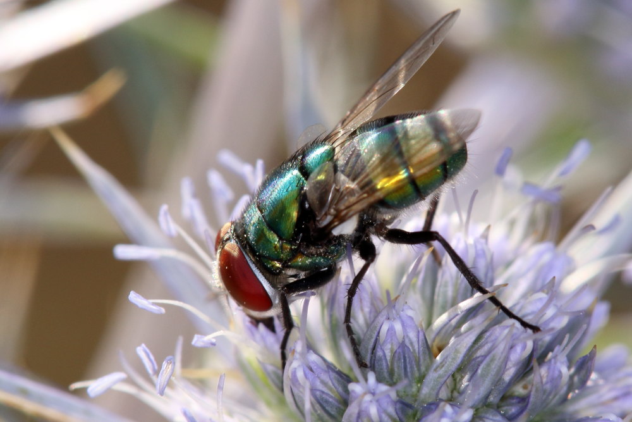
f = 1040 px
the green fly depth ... 28mm.
